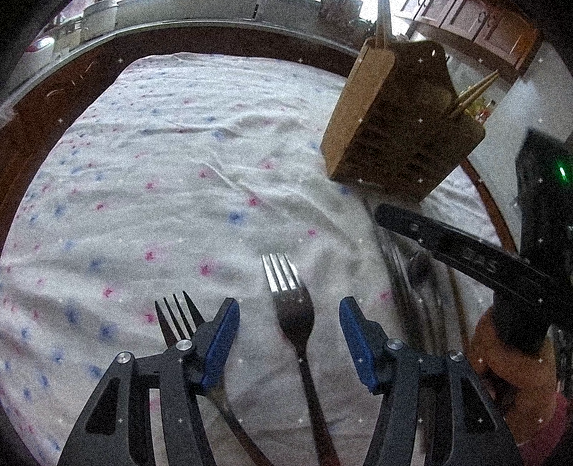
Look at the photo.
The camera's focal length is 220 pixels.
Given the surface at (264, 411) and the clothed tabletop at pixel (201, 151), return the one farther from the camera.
the clothed tabletop at pixel (201, 151)

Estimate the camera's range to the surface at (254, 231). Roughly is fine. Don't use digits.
six inches

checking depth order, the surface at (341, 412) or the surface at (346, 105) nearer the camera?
the surface at (341, 412)

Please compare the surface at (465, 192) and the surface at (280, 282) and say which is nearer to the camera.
the surface at (280, 282)

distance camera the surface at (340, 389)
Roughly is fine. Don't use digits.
five inches

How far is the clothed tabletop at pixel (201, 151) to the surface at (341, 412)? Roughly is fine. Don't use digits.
ten inches

